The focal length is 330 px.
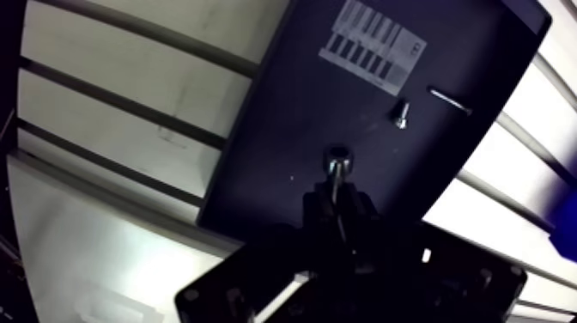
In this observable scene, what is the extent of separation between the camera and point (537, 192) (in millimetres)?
215

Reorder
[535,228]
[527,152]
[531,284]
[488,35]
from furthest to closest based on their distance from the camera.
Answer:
[531,284], [535,228], [527,152], [488,35]

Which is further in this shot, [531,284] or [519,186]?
[531,284]

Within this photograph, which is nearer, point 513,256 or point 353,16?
point 353,16

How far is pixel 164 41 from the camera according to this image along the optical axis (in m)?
0.171

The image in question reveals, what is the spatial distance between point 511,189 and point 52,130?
351 millimetres

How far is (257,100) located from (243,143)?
0.028 meters

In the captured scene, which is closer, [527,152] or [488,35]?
[488,35]

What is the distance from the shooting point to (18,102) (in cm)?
18.4

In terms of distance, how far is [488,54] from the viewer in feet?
0.513

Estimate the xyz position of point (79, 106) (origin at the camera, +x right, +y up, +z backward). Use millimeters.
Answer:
(-130, 39, -188)

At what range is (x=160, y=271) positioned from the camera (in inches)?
9.70

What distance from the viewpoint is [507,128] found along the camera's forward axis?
193mm

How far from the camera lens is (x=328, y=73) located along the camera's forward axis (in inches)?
6.66

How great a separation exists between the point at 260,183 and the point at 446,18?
0.488 feet

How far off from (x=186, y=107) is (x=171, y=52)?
34mm

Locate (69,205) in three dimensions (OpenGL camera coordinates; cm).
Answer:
(-15.9, -3.1, -21.5)

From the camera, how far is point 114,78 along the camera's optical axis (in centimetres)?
17.8

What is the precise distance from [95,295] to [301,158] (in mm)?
249

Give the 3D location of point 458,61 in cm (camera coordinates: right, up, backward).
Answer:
(10.4, 5.9, -16.1)

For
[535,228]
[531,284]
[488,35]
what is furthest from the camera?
[531,284]

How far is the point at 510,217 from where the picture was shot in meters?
0.228

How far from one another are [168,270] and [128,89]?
0.144 meters
